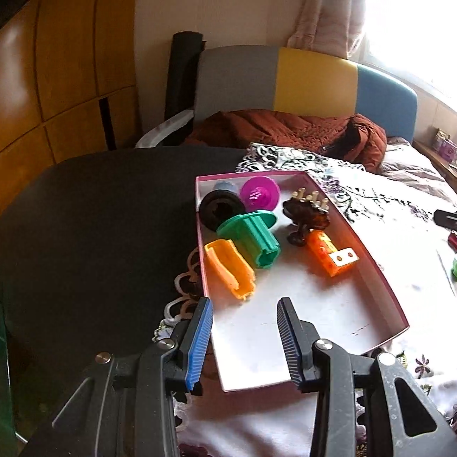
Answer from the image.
What width must the gripper clear to close on the orange clip (cm)? Use a full sentence.
Width-wise, the orange clip comes in at 3.2 centimeters.
I'm trying to tell which is farther from the camera, the magenta cup or the rust jacket. Use a full sentence.
For the magenta cup versus the rust jacket, the deeper object is the rust jacket.
what is distance of the pink-rimmed tray to the camera
(in cm) Use a full sentence.
In this image, the depth of the pink-rimmed tray is roughly 20.4 centimeters.
Determine whether the orange clip or the dark round table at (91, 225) is closer to the camera. Use a full sentence.
Of the orange clip and the dark round table, the shallower in depth is the orange clip.
